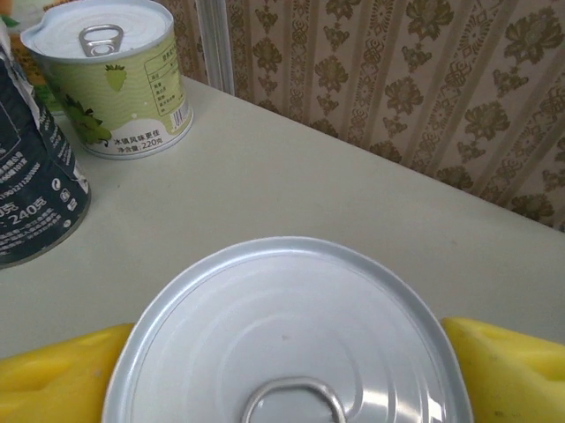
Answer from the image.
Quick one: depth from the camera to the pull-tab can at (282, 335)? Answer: Its depth is about 77 mm.
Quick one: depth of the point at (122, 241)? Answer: Its depth is about 168 mm.
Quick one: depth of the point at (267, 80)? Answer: Its depth is about 734 mm.
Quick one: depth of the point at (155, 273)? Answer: Its depth is about 157 mm.
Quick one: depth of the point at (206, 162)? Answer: Its depth is about 206 mm.
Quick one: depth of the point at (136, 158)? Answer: Its depth is about 207 mm.
